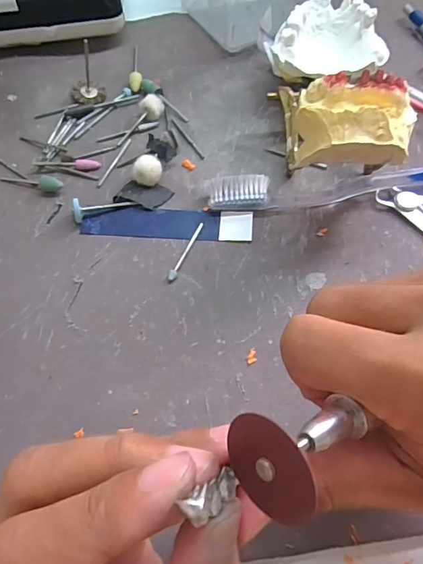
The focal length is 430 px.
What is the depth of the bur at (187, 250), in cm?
25.0
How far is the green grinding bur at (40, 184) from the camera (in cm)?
27.9
